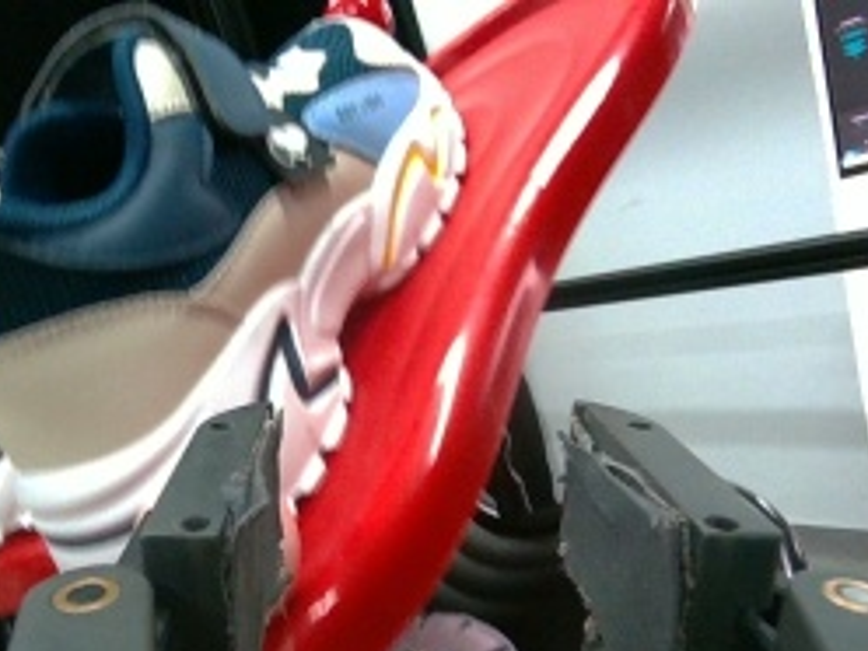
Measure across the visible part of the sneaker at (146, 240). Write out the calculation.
Real span ≈ 11.5 cm
Edge pixels: (10, 136), (349, 397)
Span in the image = sqrt((349 - 10)^2 + (397 - 136)^2) = 428 px
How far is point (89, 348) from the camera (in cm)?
16.1
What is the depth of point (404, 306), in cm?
22.0
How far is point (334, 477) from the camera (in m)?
0.184
